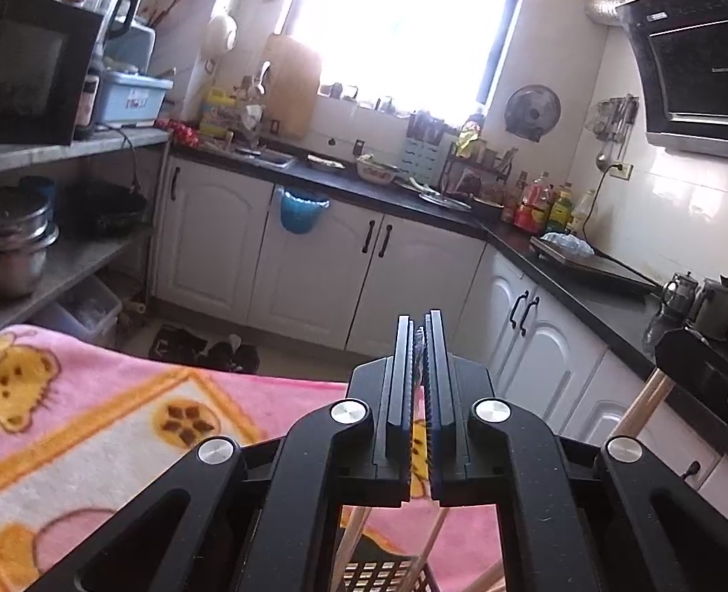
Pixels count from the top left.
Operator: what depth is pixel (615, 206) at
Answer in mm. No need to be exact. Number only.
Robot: 1572
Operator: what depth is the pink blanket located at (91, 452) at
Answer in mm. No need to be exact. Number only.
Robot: 387
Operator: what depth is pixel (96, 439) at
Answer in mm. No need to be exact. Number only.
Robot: 408
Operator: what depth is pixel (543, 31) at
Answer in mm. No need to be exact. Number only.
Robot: 1716
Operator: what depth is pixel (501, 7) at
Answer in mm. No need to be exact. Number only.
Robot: 1774
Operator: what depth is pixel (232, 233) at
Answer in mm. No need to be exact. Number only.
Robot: 1493
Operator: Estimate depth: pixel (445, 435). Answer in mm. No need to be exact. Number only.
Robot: 78
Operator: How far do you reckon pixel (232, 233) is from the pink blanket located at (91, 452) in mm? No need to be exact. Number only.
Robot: 1192
